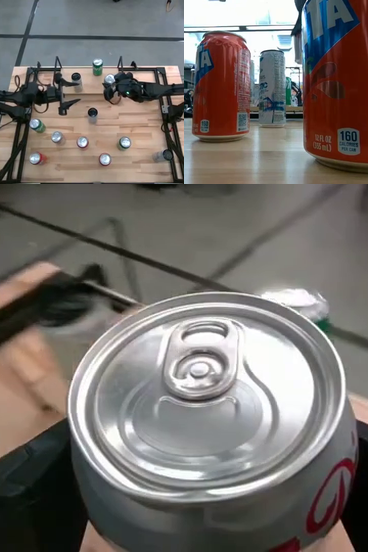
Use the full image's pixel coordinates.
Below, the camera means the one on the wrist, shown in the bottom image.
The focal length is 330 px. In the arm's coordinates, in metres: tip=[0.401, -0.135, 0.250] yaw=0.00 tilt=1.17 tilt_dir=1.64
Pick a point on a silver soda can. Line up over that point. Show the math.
Silver soda can: at (209, 388)
Going straight down, the gripper lands at: (217, 421)
Offset right in the image ~ 0.001 m
Offset up in the image ~ -0.017 m, after correcting for the viewing angle (in raw pixels, the point is above the landing spot)
Image right, in the arm's axes = (cos(yaw), sin(yaw)) = (cos(0.00), sin(0.00)) = (1.000, 0.000)
Image up, in the arm's axes = (-sin(yaw), cos(yaw)) = (0.000, 1.000)
Move = offset right * image right + offset up * image up = 0.001 * (1.000, 0.000) + (-0.017) * (0.000, 1.000) = (0.001, -0.017) m
New position = tip + move = (0.401, -0.135) + (0.001, -0.017) = (0.402, -0.152) m
Length of the move = sqrt(0.001**2 + (-0.017)**2) = 0.017 m
Lined up already (within 0.02 m)? 0.017 < 0.02, so yes
